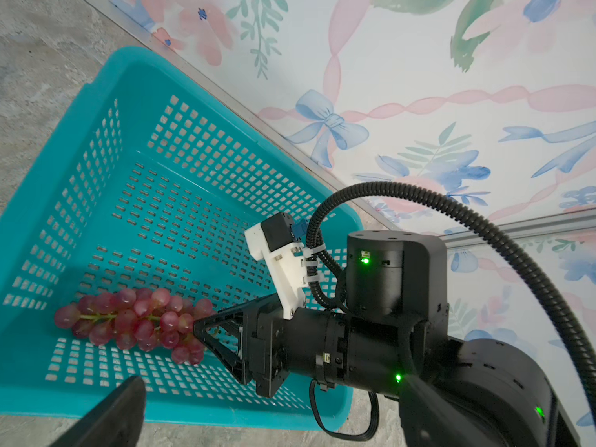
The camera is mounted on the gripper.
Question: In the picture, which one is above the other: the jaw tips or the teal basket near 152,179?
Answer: The teal basket near 152,179.

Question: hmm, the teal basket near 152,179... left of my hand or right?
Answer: Left.

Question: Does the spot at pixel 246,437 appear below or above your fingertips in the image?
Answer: Below.

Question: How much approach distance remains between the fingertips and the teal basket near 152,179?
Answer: 24.4 centimeters.

